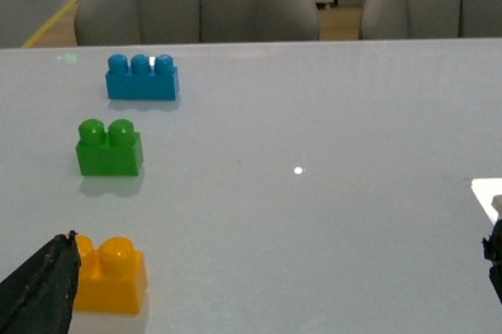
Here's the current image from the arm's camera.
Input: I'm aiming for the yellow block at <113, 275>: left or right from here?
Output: Left
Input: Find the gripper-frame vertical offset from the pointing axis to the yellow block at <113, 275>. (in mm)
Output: Down: 217 mm
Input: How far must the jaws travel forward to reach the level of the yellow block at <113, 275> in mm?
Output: About 189 mm
